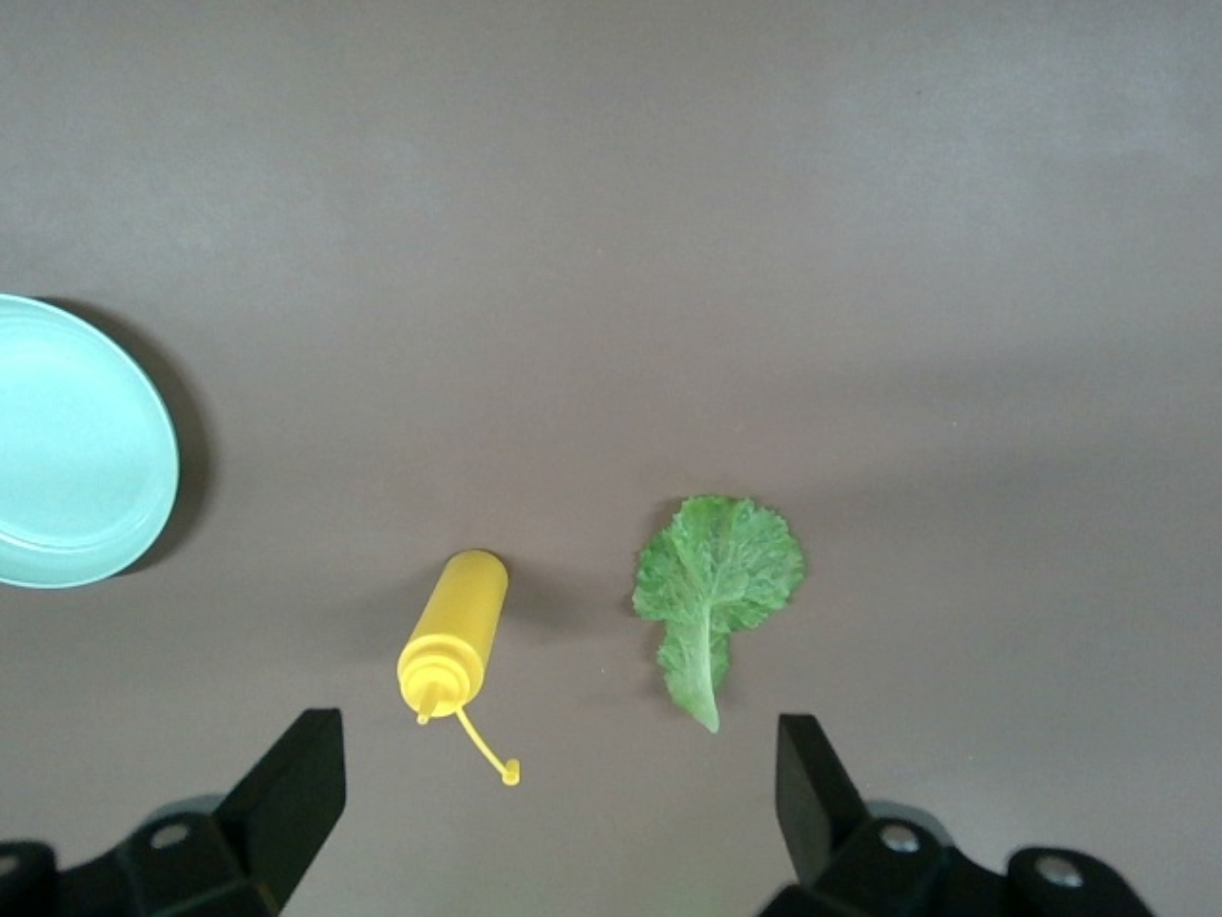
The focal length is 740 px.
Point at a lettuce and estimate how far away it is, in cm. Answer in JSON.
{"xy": [715, 585], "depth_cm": 52.4}
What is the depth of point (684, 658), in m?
0.537
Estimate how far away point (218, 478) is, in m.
0.514
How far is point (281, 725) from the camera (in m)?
0.565
